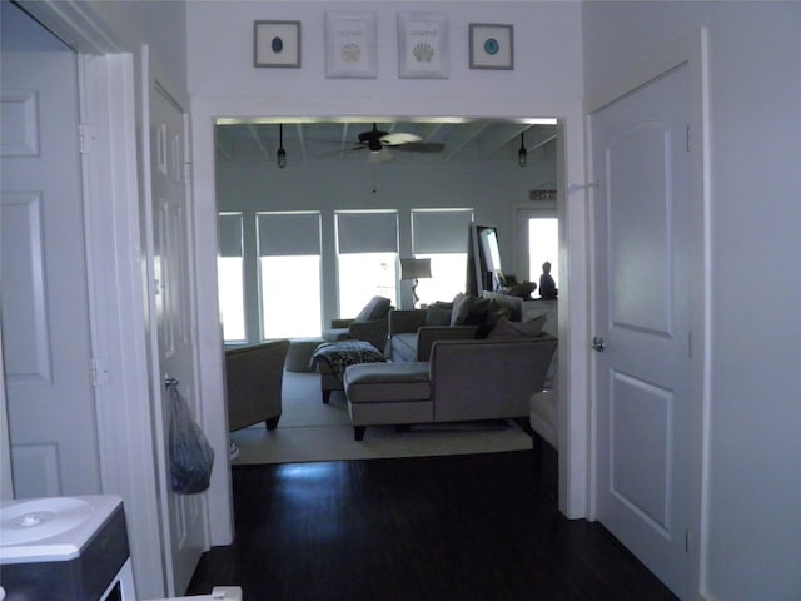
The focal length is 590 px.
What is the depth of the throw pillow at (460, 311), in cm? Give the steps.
Edges: (465, 293), (454, 326)
Actual span ≈ 31.0 cm
Span in the image = sqrt((465 - 454)^2 + (326 - 293)^2) = 35 px
Depth = focal length * actual span / span in the image = 590 * 31.0 / 35 = 522.6 cm
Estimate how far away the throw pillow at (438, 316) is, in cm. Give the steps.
Edges: (426, 316), (451, 316)
Actual span ≈ 27.8 cm
Span in the image = 451 - 426 = 25 px
Depth = focal length * actual span / span in the image = 590 * 27.8 / 25 = 656.1 cm
